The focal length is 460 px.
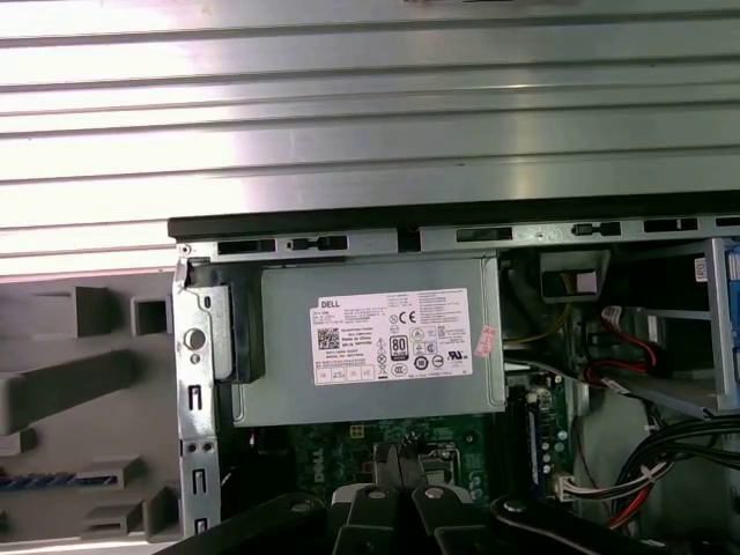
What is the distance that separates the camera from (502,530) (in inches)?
3.88

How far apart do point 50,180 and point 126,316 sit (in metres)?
0.132

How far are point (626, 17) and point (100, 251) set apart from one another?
0.494 m

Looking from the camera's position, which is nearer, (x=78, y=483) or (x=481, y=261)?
(x=481, y=261)

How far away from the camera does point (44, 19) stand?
383 mm

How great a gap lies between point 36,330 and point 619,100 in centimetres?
52.8

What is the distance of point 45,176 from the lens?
37.8cm

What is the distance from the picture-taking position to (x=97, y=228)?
378 millimetres

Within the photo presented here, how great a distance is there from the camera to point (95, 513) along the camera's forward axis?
0.350m

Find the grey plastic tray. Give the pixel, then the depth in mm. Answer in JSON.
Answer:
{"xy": [69, 387], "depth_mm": 291}

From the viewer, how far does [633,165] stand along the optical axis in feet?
1.289

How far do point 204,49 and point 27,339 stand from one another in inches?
11.07

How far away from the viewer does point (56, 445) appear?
365 mm

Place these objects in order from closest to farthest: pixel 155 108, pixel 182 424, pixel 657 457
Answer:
pixel 182 424
pixel 657 457
pixel 155 108

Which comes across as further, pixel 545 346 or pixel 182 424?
pixel 545 346

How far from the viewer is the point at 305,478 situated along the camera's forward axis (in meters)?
0.361

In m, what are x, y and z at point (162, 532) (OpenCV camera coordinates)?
(-0.153, 0.184, 0.334)

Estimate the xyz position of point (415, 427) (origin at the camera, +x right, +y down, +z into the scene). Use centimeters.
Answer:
(3.6, 11.5, 36.4)
